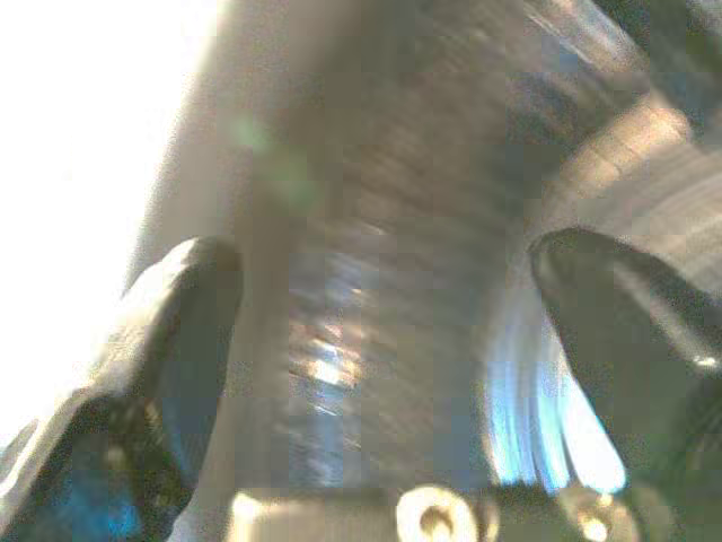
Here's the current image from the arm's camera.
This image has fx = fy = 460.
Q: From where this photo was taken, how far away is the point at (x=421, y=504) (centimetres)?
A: Somewhere near 5.9 centimetres.
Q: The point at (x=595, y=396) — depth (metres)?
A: The depth is 0.081 metres.
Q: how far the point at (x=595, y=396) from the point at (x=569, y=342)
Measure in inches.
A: Around 0.5 inches.
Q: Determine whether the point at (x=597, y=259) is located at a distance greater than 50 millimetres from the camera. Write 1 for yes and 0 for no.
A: 1
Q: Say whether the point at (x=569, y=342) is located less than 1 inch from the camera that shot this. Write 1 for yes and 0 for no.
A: 0
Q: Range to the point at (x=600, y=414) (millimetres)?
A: It's about 78 millimetres away.
